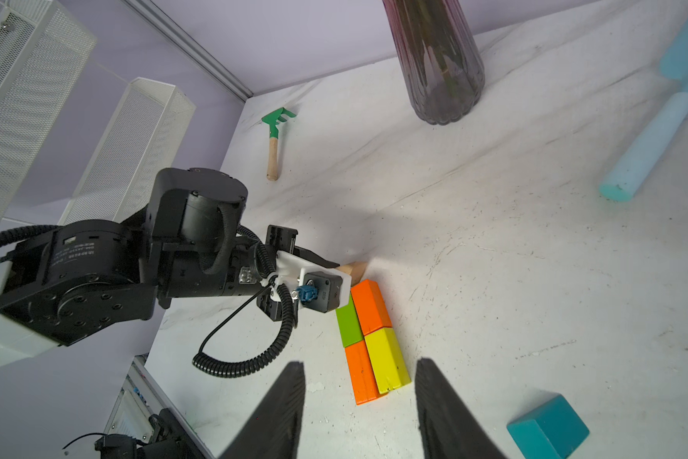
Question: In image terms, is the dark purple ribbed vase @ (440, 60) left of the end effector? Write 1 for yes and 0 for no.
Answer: 0

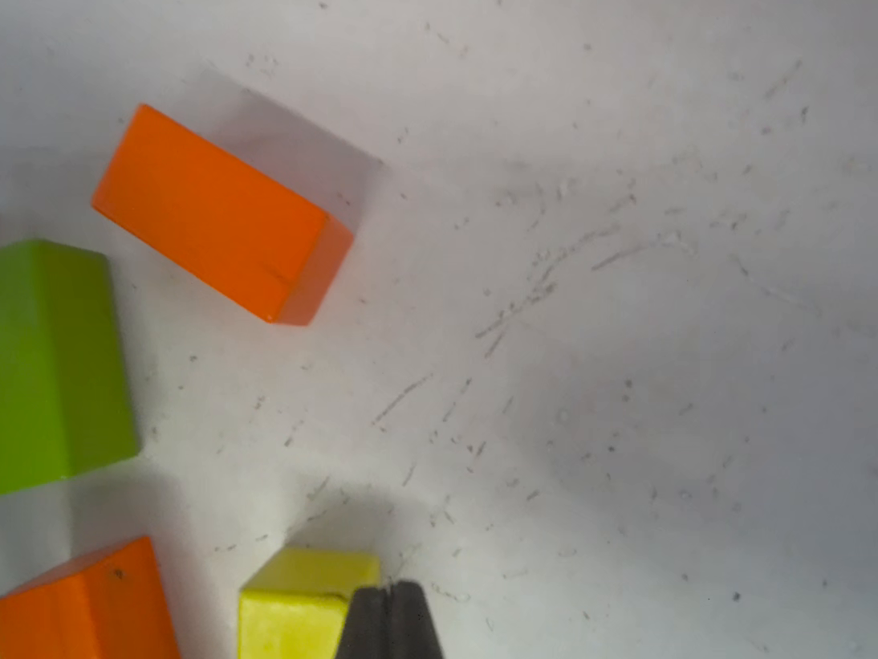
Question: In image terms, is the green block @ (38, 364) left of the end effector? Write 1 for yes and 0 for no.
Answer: 1

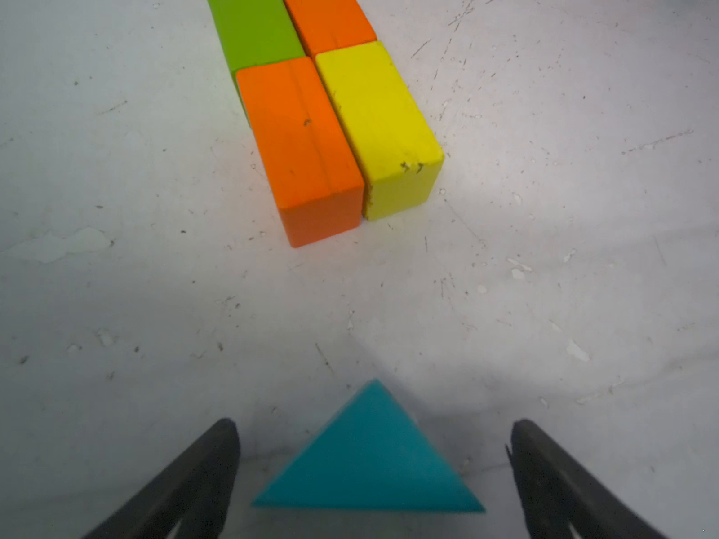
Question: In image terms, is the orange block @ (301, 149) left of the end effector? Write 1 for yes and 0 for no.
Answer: 1

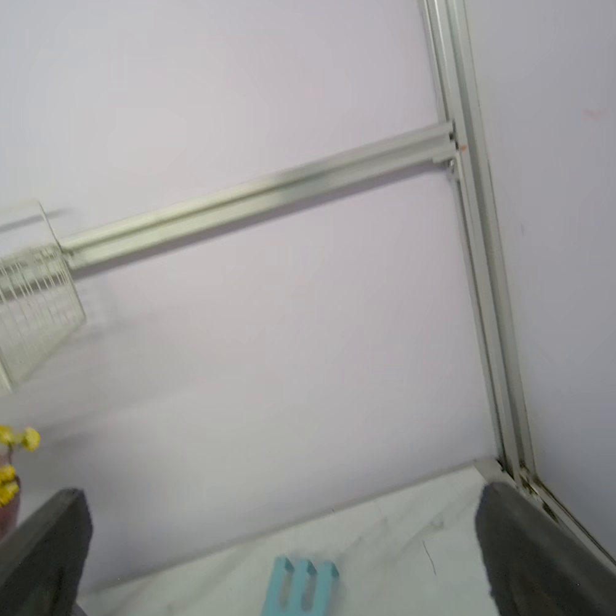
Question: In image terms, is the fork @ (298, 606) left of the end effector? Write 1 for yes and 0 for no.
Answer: 0

